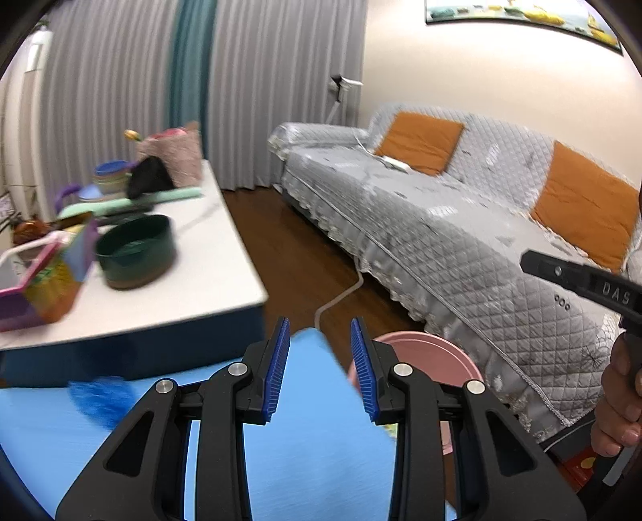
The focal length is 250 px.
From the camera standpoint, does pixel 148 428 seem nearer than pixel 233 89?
Yes

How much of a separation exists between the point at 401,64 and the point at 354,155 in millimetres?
980

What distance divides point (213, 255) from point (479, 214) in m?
0.767

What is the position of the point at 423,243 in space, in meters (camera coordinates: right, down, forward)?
(0.302, -0.054, 0.691)

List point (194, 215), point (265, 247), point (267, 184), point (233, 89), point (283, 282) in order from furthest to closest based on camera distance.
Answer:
point (267, 184) → point (233, 89) → point (265, 247) → point (283, 282) → point (194, 215)

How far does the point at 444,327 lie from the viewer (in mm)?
662

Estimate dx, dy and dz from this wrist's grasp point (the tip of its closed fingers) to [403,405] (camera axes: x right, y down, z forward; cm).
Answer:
(2.6, 1.1, -6.5)

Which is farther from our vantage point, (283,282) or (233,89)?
(233,89)

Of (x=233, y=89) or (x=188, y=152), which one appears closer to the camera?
(x=188, y=152)

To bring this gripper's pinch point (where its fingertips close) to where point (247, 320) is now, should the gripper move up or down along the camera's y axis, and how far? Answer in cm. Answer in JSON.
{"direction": "down", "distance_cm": 4.0}

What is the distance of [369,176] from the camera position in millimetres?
934

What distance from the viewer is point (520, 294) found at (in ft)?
1.408

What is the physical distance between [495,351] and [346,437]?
50.1 cm

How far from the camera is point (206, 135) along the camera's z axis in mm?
1608

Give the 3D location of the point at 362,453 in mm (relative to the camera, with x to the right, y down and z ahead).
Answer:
(47, 224, 221)

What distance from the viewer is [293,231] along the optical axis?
142.1 centimetres

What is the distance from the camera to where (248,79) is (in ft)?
4.998

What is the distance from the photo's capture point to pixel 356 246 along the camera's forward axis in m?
0.999

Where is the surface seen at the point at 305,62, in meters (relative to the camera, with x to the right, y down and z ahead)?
(-0.135, -1.728, 1.632)

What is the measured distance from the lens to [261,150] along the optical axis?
6.296 ft

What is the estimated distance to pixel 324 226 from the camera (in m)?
1.201

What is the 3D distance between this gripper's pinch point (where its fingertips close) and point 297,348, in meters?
0.246

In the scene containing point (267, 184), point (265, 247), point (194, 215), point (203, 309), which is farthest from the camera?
point (267, 184)

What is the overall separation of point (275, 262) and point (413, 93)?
154.3cm

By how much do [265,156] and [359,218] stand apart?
4.611 ft

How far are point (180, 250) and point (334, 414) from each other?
0.347 m

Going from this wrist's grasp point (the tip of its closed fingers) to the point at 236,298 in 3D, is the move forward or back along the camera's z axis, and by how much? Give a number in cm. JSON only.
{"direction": "forward", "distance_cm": 16.0}
